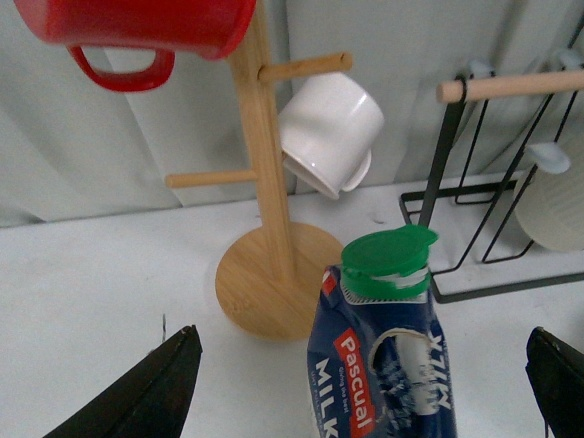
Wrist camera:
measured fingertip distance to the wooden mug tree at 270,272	0.271 m
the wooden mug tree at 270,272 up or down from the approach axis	down
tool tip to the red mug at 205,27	0.129 m
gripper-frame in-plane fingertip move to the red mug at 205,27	left 0.053 m, up 0.066 m
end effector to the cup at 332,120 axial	0.192 m
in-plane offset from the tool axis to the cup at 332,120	left 0.000 m, up 0.010 m
